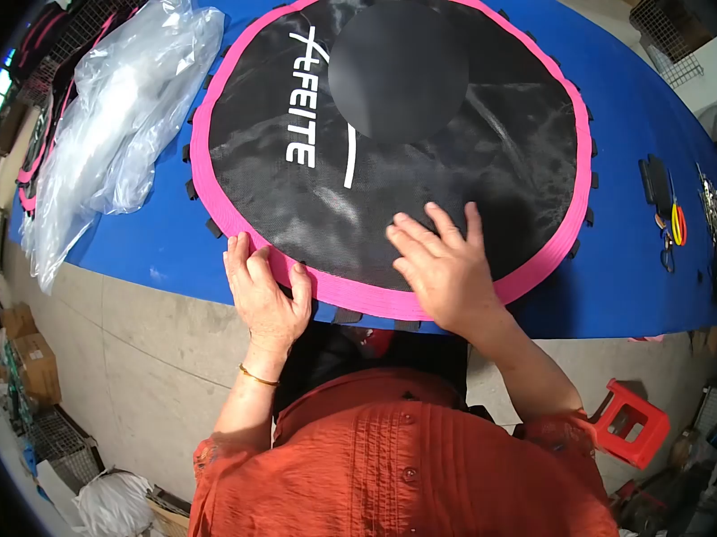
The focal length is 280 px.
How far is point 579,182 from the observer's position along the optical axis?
353 mm

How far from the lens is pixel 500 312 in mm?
280

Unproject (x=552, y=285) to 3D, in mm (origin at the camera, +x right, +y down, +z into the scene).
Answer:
(298, 27, 351)

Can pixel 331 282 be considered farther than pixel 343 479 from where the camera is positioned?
Yes

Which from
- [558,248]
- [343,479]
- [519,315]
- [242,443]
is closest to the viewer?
[343,479]

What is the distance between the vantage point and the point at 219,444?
0.910ft

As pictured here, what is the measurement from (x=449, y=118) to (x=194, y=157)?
411 mm

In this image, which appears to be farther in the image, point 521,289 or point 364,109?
point 364,109

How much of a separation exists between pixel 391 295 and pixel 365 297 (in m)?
0.035

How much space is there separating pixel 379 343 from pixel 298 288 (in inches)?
12.90

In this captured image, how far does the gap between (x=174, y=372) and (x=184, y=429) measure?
1.331 feet

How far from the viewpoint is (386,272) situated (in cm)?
35.9

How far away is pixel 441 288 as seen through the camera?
296mm

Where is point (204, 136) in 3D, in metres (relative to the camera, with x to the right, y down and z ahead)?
(-0.260, -0.215, 0.367)

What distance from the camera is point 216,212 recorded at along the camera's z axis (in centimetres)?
36.3

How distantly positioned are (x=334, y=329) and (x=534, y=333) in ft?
1.195

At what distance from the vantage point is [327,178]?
14.51 inches

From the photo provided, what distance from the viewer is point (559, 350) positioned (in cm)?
108.7

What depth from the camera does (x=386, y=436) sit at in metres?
0.217

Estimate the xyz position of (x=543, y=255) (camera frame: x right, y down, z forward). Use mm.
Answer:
(268, -18, 337)

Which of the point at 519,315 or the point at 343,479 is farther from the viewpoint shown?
the point at 519,315

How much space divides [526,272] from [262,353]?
1.234ft

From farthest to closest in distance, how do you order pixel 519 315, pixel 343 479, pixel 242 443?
pixel 519 315
pixel 242 443
pixel 343 479
